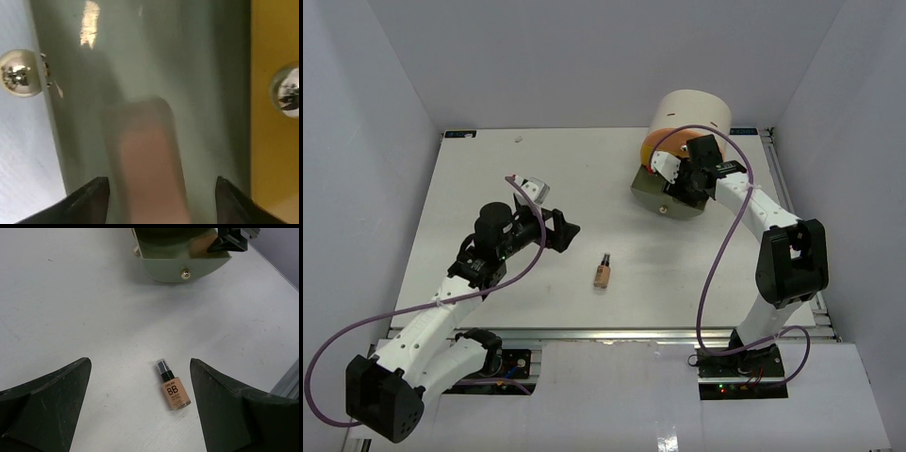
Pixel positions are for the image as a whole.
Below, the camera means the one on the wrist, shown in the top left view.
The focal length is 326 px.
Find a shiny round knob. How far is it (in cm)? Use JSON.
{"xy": [21, 73], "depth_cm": 15.1}
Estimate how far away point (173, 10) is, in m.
0.23
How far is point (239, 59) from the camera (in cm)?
24.2
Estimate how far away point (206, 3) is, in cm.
22.0
